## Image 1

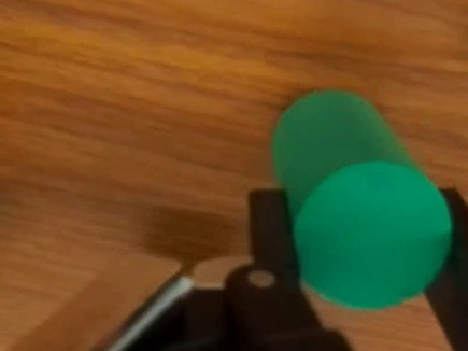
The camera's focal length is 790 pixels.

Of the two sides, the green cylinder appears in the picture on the right.
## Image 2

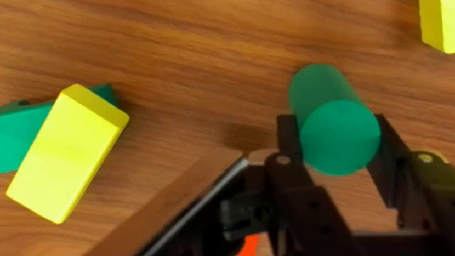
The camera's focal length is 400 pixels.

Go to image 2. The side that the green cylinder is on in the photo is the right.
